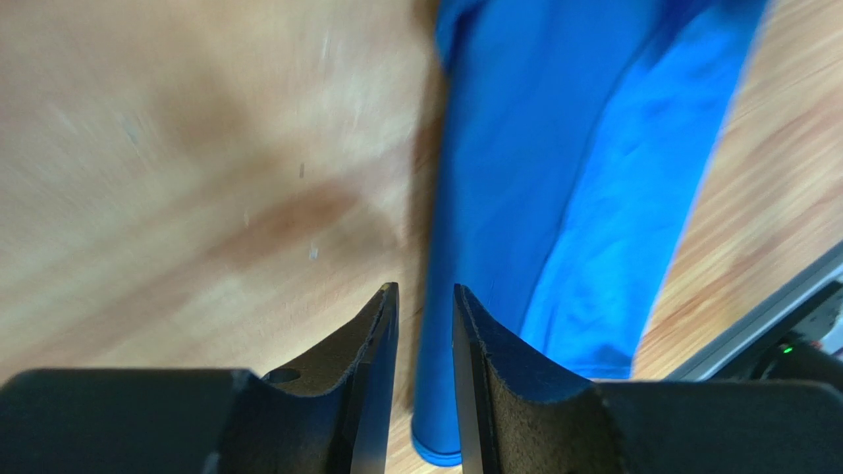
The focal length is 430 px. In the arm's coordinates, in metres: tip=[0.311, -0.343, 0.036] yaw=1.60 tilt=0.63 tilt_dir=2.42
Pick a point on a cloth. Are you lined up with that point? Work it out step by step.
Cloth: pixel (593, 81)
Where the gripper would land if it went straight down: (395, 262)
Offset right in the picture ≈ 0.086 m
Offset up in the picture ≈ 0.068 m
Picture right, in the arm's axes = (cos(yaw), sin(yaw)) = (cos(1.60), sin(1.60)) = (-0.029, 1.000)
Picture up, in the arm's axes = (-sin(yaw), cos(yaw)) = (-1.000, -0.029)
Move = offset right × picture right + offset up × picture up = 0.086 × (-0.029, 1.000) + 0.068 × (-1.000, -0.029) = (-0.070, 0.084) m
Target = tip + move = (0.311, -0.343) + (-0.070, 0.084) = (0.241, -0.259) m
Length of the move = √((-0.070)² + 0.084²) = 0.109 m
Lined up (within 0.02 m)? 0.109 ≥ 0.02, so no
